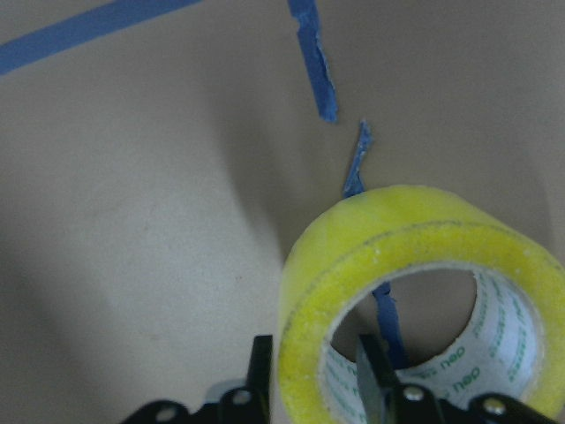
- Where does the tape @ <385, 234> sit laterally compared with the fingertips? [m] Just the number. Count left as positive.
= -0.020
